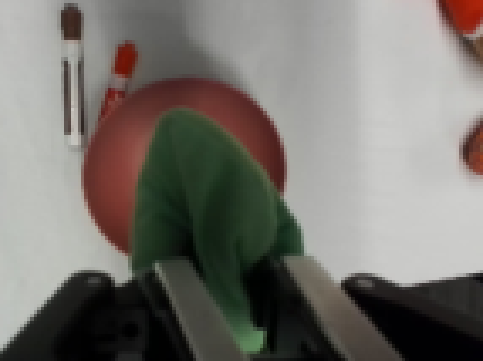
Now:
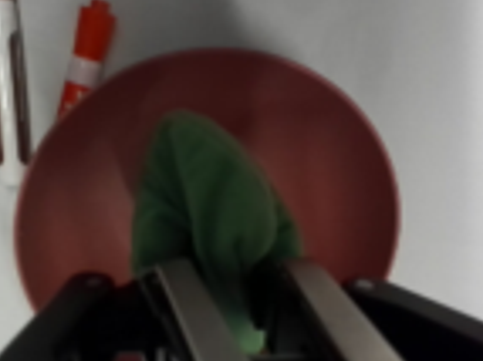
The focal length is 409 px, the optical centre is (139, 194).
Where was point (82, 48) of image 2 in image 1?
[118, 69]
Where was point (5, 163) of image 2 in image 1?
[71, 134]
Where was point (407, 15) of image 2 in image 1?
[304, 54]
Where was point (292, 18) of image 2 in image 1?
[238, 54]
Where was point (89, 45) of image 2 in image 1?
[122, 67]
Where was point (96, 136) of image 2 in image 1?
[125, 120]
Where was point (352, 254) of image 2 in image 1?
hidden
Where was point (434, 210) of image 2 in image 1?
[324, 170]
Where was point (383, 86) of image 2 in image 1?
[292, 94]
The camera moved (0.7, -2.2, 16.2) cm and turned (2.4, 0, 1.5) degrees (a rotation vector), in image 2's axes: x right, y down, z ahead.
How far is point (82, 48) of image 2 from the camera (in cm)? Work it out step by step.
Same point in image 1: (118, 69)
Lens distortion: small
Corrected for the turn = (118, 69) rotated by (-2.4, 0, -1.5) degrees = (115, 88)
Parallax in y = 88 − 48 = 40 px
Pixels from centre = 88 − 194 = -106 px
Depth = (focal length × move down − pixels from centre × move ahead) / parallax = (409 × (-2.2) − (-106) × 16.2) / 40 = (-899.8 − (-1717.2)) / 40 = 817.4 / 40 = 20.4 cm
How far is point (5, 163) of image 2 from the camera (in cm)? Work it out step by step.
Same point in image 1: (71, 134)
Lens distortion: small
Corrected for the turn = (71, 134) rotated by (-2.4, 0, -1.5) degrees = (70, 153)
Parallax in x = 70 − 5 = 65 px
Pixels from centre = 70 − 139 = -69 px
Depth = (focal length × move right − pixels from centre × move ahead) / parallax = (409 × 0.7 − (-69) × 16.2) / 65 = (286.3 − (-1117.8)) / 65 = 1404.1 / 65 = 21.6 cm
